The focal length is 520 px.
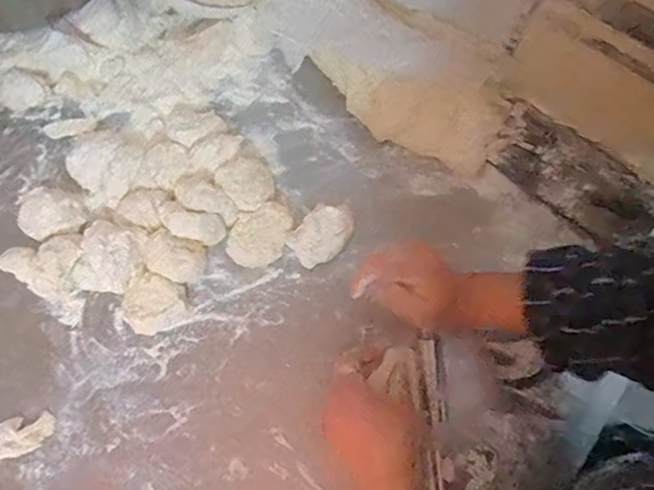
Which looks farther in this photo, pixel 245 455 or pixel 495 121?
pixel 495 121

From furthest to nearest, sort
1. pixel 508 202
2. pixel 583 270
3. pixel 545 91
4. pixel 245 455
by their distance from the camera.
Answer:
pixel 545 91, pixel 508 202, pixel 245 455, pixel 583 270

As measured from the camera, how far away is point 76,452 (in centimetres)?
47.3

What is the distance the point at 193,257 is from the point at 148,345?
0.10m

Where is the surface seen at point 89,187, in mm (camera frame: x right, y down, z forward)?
(-254, -61, 547)

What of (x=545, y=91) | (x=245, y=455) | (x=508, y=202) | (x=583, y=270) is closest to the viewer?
(x=583, y=270)

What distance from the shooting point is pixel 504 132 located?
1.851 feet

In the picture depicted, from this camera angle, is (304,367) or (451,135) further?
(451,135)

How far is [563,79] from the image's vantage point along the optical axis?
579 millimetres

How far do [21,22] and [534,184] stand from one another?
0.59 m

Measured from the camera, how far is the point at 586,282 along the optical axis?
1.283ft

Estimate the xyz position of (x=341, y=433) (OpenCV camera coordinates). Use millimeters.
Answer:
(11, 148, 409)

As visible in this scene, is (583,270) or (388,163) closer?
(583,270)

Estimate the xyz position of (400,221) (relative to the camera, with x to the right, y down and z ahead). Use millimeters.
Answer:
(76, -25, 539)

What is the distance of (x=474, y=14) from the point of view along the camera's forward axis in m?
0.53

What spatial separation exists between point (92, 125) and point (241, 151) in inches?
7.08

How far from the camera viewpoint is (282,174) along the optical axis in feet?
1.84

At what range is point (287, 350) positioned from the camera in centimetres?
50.3

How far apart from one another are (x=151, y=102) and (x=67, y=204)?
147 mm

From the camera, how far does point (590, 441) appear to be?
468 millimetres

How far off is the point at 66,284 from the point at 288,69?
33.2 centimetres

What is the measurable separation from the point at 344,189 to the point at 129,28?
0.32m

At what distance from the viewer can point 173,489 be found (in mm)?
466
